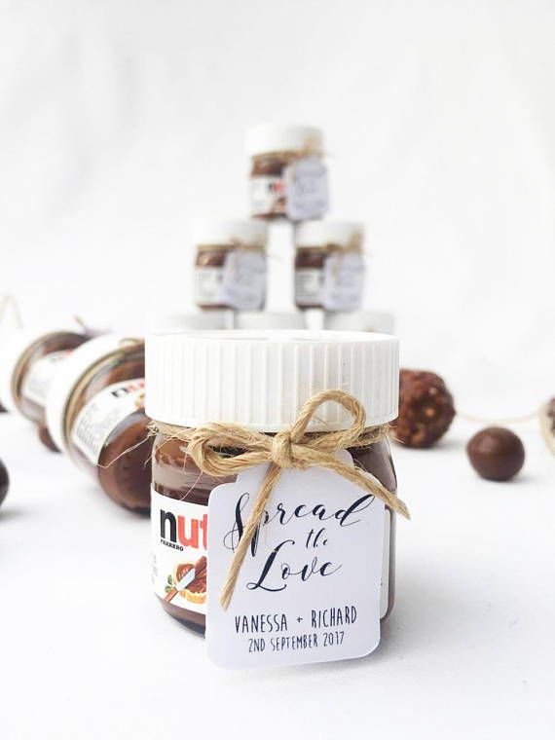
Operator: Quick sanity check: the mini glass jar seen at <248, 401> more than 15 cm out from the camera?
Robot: yes
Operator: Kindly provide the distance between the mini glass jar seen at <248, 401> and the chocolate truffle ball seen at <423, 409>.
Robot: 20.2 cm
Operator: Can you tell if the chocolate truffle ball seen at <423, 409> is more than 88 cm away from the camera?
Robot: no
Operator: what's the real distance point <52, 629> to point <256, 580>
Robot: 5.0 cm
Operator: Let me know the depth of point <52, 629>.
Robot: 25.1 cm
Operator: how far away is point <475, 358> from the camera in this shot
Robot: 58.5 cm
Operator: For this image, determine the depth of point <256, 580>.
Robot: 22.4 cm
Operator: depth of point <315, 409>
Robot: 21.9 cm
